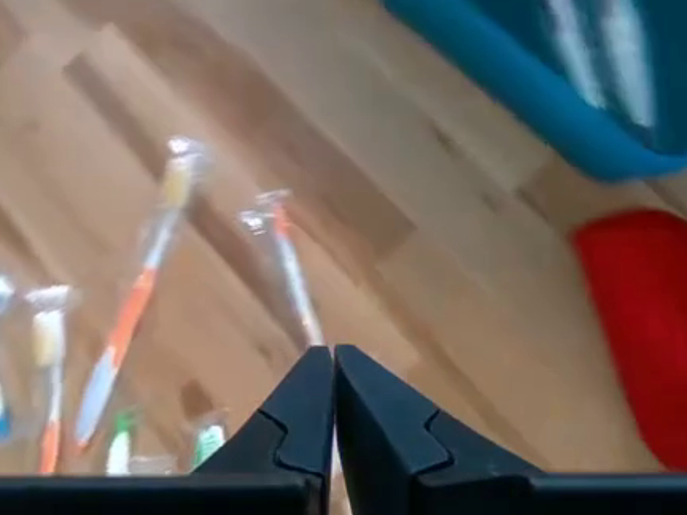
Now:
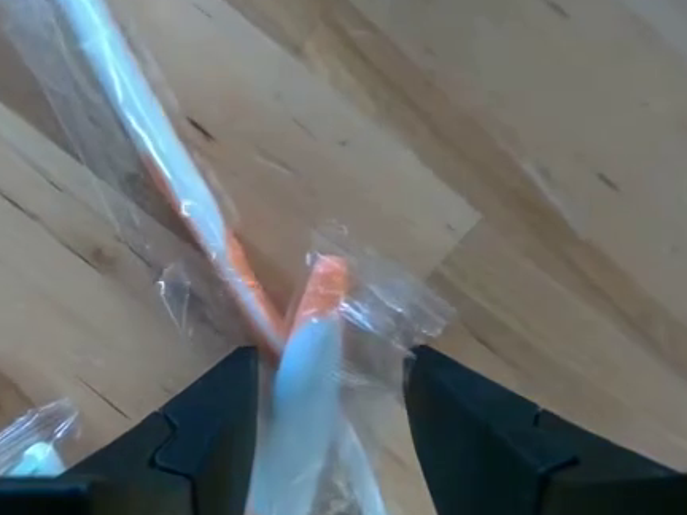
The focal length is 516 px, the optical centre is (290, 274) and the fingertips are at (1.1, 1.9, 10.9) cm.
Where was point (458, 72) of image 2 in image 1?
[415, 299]
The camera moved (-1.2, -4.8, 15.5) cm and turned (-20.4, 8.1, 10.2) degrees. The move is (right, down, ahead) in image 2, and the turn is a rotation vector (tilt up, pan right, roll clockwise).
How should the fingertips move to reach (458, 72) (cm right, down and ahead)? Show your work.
Same point in image 1: (415, 299)
Lens distortion: small
With the camera's turn undone = (415, 299) rotated by (20.4, -8.1, -10.2) degrees = (330, 95)
Parallax in x = 330 - 458 = -128 px
Pixels from centre = 330 - 290 = 40 px
Depth = (focal length * move right - pixels from centre * move ahead) / parallax = (516 * (-1.2) - 40 * 15.5) / (-128) = (-619.2 - 620) / (-128) = -1239.2 / (-128) = 9.7 cm
Right of the camera = (x - centre x) * depth / focal length = (458 - 290) * 9.7 / 516 = 3.2 cm
Down from the camera = (y - centre y) * depth / focal length = (72 - 274) * 9.7 / 516 = -3.8 cm
From the fingertips = (right, down, depth) - fingertips = (3.2, -3.8, 9.7) - (1.1, 1.9, 10.9) = (2.1, -5.7, -1.2) cm
Would the fingertips close on that exact spot? no
